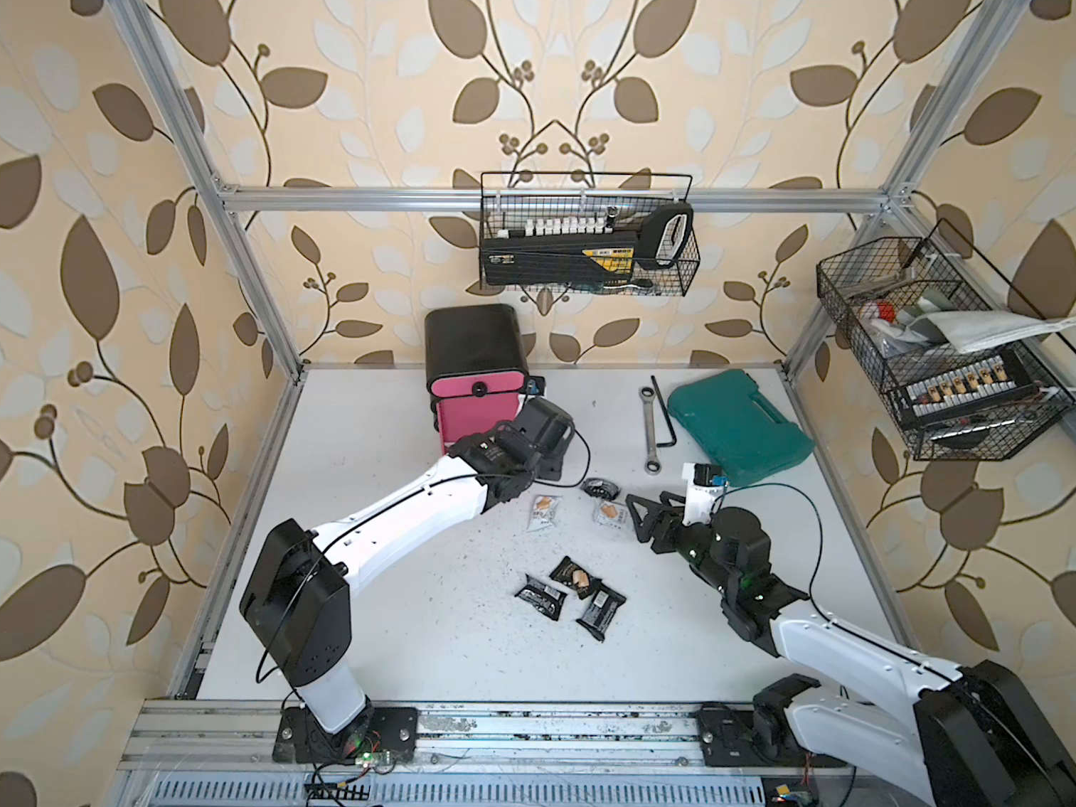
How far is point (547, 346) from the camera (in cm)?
122.4
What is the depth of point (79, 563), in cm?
66.8
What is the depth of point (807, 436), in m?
1.142
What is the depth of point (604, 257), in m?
0.839
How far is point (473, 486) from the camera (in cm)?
55.2
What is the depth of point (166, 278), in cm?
83.4
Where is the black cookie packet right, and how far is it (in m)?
(597, 615), 0.856 m
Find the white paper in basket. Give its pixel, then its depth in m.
(966, 331), 0.648 m
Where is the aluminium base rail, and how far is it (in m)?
(574, 741), 0.766 m
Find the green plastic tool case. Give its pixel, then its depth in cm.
(727, 415), 109.0 cm
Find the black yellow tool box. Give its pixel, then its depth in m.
(615, 247), 0.818 m
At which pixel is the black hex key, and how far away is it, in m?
(653, 378), 1.203 m
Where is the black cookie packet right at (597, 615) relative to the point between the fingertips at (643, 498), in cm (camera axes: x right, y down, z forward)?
-7.5, 19.2, 0.0
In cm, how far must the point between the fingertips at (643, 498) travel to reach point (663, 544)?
11.0
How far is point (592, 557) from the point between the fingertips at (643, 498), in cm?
16.1
